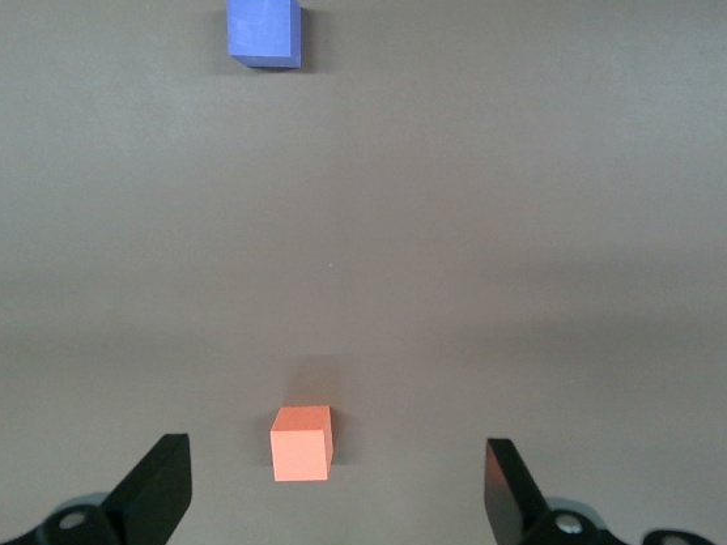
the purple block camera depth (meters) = 0.469
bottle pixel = Not in frame
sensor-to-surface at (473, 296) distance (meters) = 0.583
